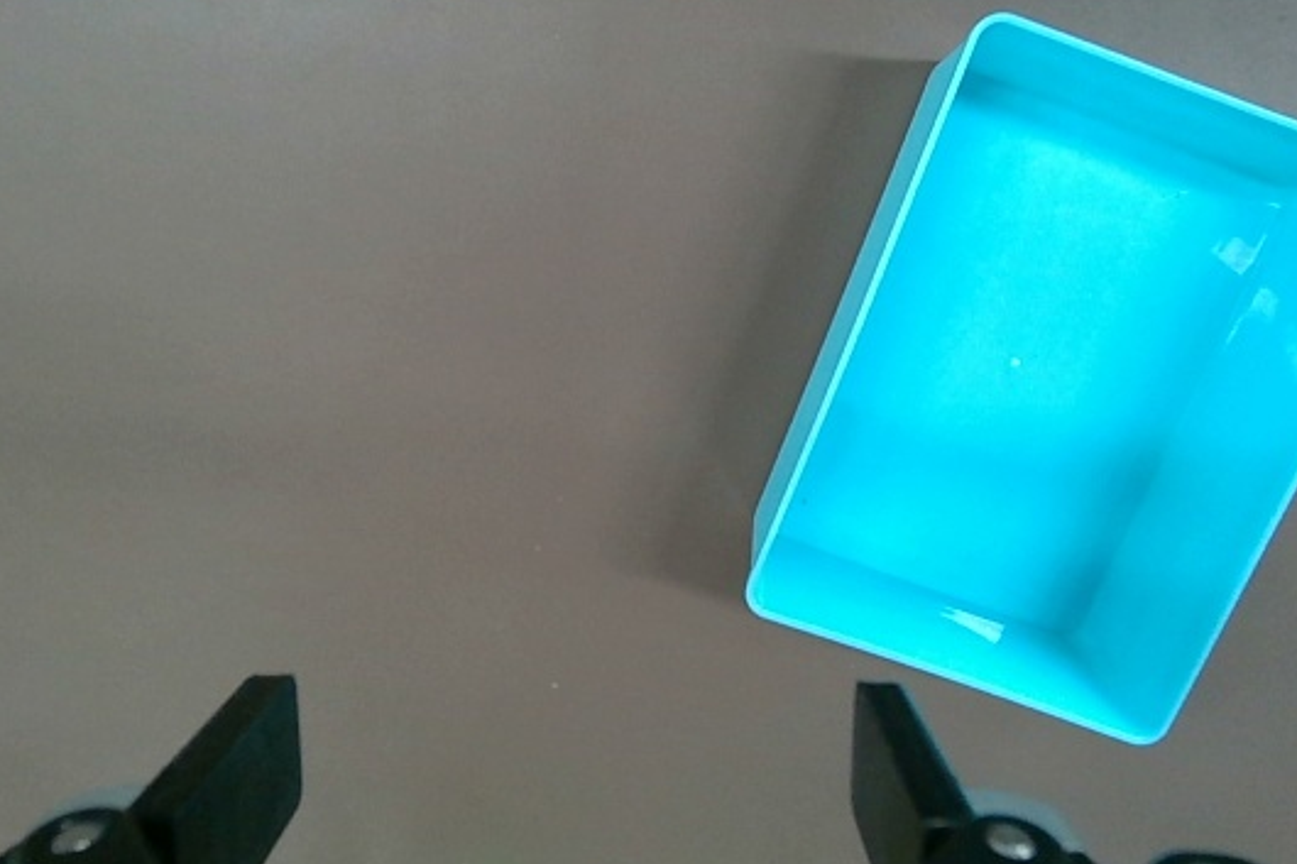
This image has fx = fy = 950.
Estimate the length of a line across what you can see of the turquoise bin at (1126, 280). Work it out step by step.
Real size: about 32.1 cm
Opposite edges: (968, 684), (1204, 88)
Size in the image = sqrt((1204 - 968)^2 + (684 - 88)^2) = 641 px
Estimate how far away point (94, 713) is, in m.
0.646
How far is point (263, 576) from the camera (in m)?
0.620
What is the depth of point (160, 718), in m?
0.645
